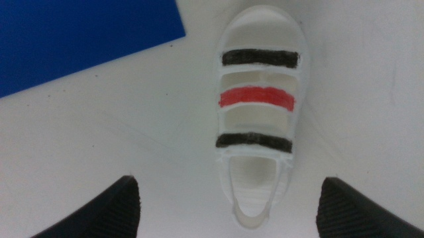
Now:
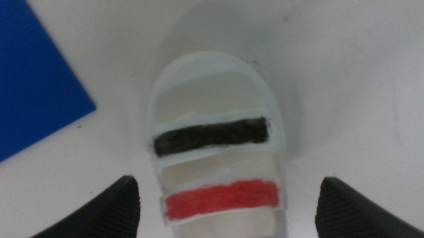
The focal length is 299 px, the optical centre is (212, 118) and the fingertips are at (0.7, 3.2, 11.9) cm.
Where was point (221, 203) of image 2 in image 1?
[256, 97]
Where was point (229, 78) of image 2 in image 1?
[281, 26]
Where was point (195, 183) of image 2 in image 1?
[242, 84]
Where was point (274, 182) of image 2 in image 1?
[293, 96]
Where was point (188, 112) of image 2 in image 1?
[248, 41]
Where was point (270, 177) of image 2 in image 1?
[291, 92]
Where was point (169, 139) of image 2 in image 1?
[233, 54]
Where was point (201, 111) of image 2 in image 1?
[258, 42]
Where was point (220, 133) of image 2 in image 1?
[266, 56]
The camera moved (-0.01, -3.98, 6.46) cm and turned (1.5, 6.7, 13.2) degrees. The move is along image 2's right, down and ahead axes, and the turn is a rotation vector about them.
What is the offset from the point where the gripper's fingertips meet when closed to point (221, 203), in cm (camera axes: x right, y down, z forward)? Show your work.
Match in image 1: (256, 97)
Lens distortion: small
Corrected for the turn = (256, 97) rotated by (-1.5, -6.7, -13.2) degrees = (216, 100)
Disparity in y = 100 - 203 = -103 px
Pixels from centre = 100 - 118 = -18 px
Depth = (focal length × move down - pixels from centre × move ahead) / disparity = (299 × (-3.98) - (-18) × 6.46) / (-103) = (-1190.02 - (-116.28)) / (-103) = -1073.74 / (-103) = 10.4 cm
Right of the camera = (x - centre x) × depth / focal length = (221 - 212) × 10.4 / 299 = 0.3 cm
Down from the camera = (y - centre y) × depth / focal length = (203 - 118) × 10.4 / 299 = 3.0 cm
From the fingertips = (right, down, depth) - fingertips = (0.3, 3.0, 10.4) - (0.7, 3.2, 11.9) = (-0.4, -0.2, -1.5) cm
Would the fingertips close on that exact spot? yes
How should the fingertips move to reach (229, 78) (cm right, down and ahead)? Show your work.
Match in image 1: (281, 26)
Lens distortion: small
Corrected for the turn = (281, 26) rotated by (-1.5, -6.7, -13.2) degrees = (224, 27)
Disparity in y = 27 - 78 = -51 px
Pixels from centre = 27 - 118 = -91 px
Depth = (focal length × move down - pixels from centre × move ahead) / disparity = (299 × (-3.98) - (-91) × 6.46) / (-51) = (-1190.02 - (-587.86)) / (-51) = -602.16 / (-51) = 11.8 cm
Right of the camera = (x - centre x) × depth / focal length = (229 - 212) × 11.8 / 299 = 0.7 cm
Down from the camera = (y - centre y) × depth / focal length = (78 - 118) × 11.8 / 299 = -1.6 cm
From the fingertips = (right, down, depth) - fingertips = (0.7, -1.6, 11.8) - (0.7, 3.2, 11.9) = (0.0, -4.8, -0.1) cm
Would the fingertips close on that exact spot? no
